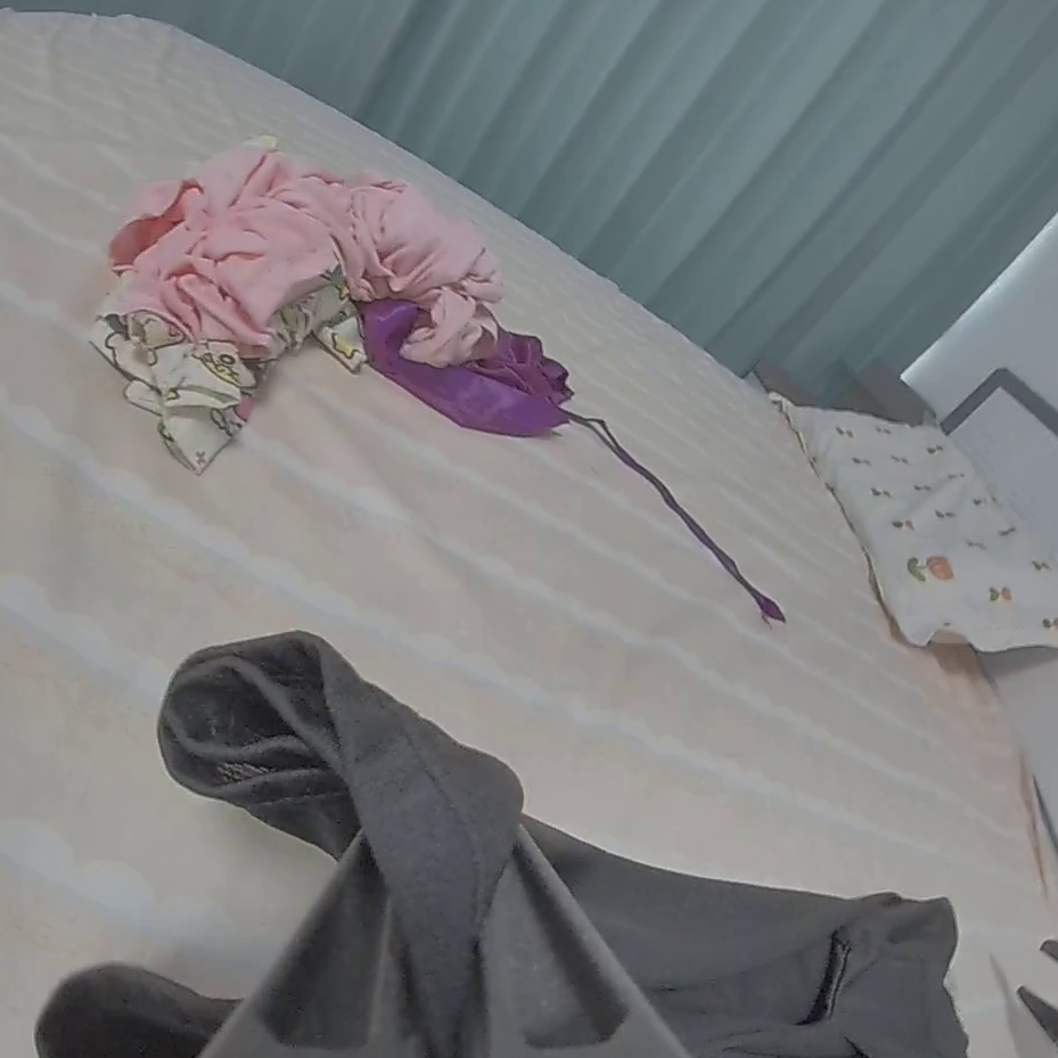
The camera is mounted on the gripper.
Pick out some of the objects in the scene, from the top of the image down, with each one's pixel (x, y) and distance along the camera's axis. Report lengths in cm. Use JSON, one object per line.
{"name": "pink cloth", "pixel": [218, 251], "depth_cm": 30.9}
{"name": "purple cloth", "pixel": [517, 390], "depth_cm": 49.3}
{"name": "white patterned cloth", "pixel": [201, 395], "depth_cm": 28.0}

